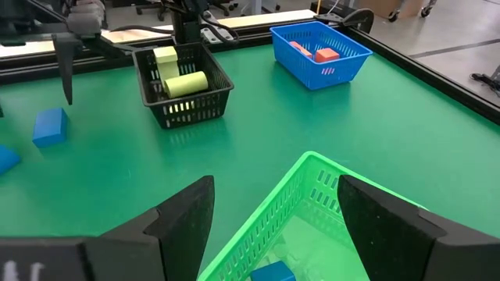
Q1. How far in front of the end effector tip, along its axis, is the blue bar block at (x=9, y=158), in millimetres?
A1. 156 millimetres

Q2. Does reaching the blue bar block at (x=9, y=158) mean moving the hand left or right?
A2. Left

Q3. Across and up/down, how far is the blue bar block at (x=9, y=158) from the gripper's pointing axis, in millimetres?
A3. Left 278 millimetres, down 59 millimetres

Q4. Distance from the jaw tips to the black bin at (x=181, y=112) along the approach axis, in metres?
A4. 0.210 metres

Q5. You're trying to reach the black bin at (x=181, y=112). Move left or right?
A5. Left

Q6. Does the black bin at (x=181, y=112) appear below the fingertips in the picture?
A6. No

